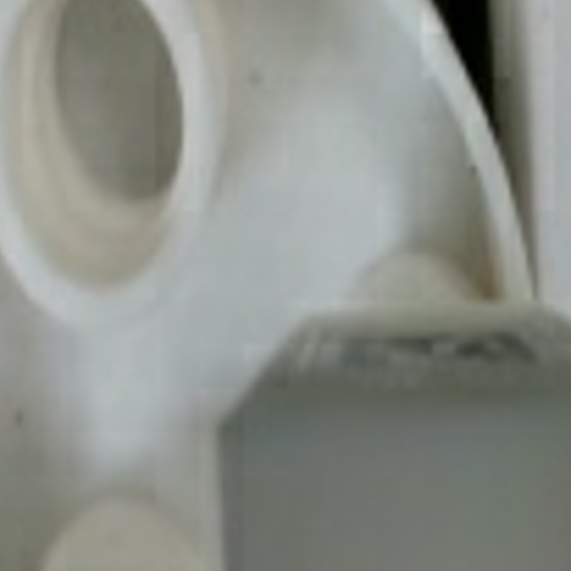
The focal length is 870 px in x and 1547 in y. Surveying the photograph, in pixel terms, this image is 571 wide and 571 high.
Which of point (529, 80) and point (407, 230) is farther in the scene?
point (407, 230)

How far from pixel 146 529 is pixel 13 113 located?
4.4cm

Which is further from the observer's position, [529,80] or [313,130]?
[313,130]

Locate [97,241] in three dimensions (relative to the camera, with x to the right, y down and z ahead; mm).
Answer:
(-29, -4, 142)

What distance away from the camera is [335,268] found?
0.488 ft

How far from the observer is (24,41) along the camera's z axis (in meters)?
0.138

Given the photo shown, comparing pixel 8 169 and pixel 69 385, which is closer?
pixel 8 169

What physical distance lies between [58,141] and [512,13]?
73 millimetres

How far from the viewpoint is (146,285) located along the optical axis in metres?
0.139

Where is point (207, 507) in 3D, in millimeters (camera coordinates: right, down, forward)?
(-13, 22, 156)

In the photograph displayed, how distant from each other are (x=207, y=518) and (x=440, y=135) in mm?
55

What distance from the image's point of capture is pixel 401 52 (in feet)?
0.458

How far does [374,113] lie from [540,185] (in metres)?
0.031

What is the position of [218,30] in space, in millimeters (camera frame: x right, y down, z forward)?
(-11, -23, 143)

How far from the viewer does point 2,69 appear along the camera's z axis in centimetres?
13.3

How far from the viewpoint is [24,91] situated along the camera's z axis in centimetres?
13.9

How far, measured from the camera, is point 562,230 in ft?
0.404

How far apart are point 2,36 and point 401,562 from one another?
84mm

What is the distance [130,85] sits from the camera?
0.146 meters

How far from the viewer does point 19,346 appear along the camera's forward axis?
0.153 meters
